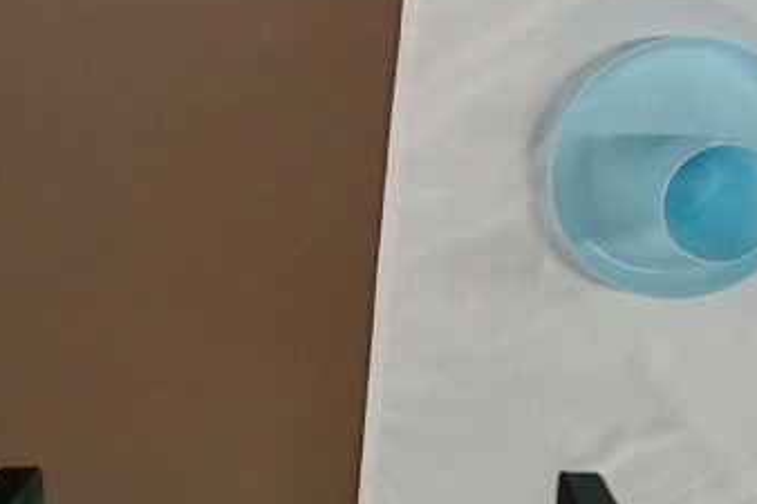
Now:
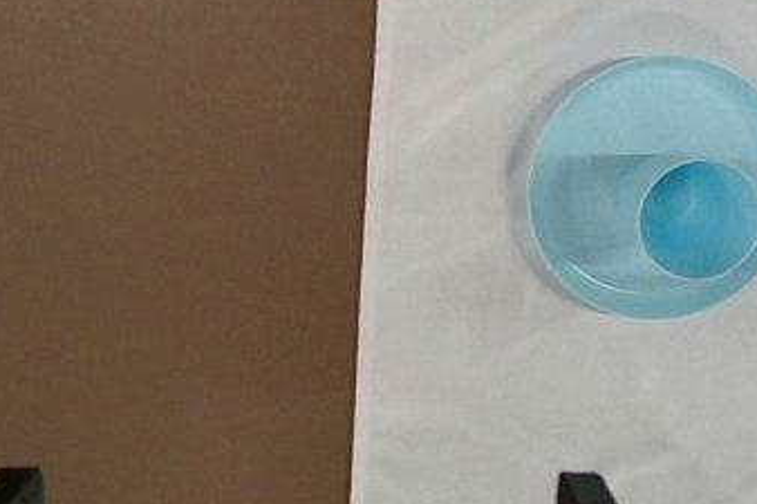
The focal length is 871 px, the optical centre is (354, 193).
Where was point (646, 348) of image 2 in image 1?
[659, 327]
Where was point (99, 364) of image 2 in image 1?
[115, 328]
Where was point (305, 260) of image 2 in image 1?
[324, 231]
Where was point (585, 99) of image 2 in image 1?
[611, 78]
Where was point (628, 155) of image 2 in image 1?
[651, 135]
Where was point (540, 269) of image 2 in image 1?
[558, 246]
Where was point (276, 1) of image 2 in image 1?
out of view
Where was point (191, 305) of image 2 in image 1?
[208, 273]
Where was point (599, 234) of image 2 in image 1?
[618, 213]
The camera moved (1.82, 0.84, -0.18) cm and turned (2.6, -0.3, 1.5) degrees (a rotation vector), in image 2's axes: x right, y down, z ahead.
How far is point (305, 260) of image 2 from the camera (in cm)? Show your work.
Same point in image 1: (324, 231)
Lens distortion: small
Corrected for the turn = (324, 231) rotated by (-2.6, 0.3, -1.5) degrees = (330, 271)
Parallax in x = 330 - 305 = 25 px
Pixels from centre = 330 - 354 = -24 px
Depth = (focal length * move right - pixels from centre * move ahead) / parallax = (871 * 1.82 - (-24) * (-0.18)) / 25 = (1585.22 - 4.32) / 25 = 1580.9 / 25 = 63.2 cm
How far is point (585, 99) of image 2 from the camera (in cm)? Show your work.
Same point in image 1: (611, 78)
Lens distortion: small
Corrected for the turn = (611, 78) rotated by (-2.6, 0.3, -1.5) degrees = (612, 111)
Parallax in x = 612 - 585 = 27 px
Pixels from centre = 612 - 354 = 258 px
Depth = (focal length * move right - pixels from centre * move ahead) / parallax = (871 * 1.82 - 258 * (-0.18)) / 27 = (1585.22 - (-46.44)) / 27 = 1631.66 / 27 = 60.4 cm
